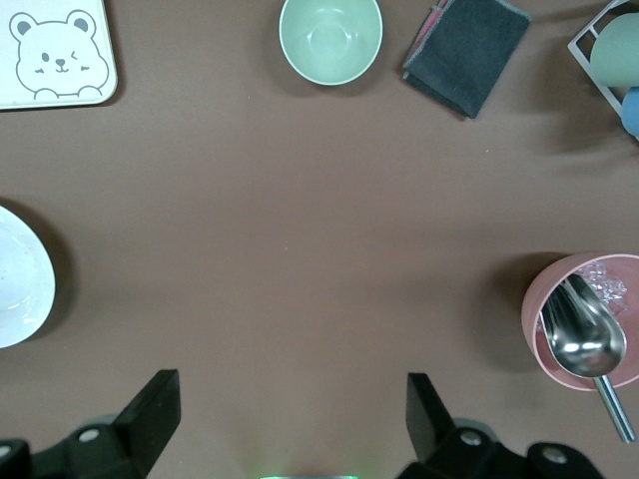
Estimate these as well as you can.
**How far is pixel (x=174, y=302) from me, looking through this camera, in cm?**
Somewhere near 57.3 cm.

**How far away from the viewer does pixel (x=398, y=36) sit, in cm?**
49.5 cm or so.

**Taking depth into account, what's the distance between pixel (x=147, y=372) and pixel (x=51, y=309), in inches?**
Roughly 6.6 in in a straight line.

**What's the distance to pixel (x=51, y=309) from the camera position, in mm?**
Roughly 570 mm from the viewpoint.

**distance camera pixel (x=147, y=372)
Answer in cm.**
Around 59.9 cm.

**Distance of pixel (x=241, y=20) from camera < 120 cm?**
yes

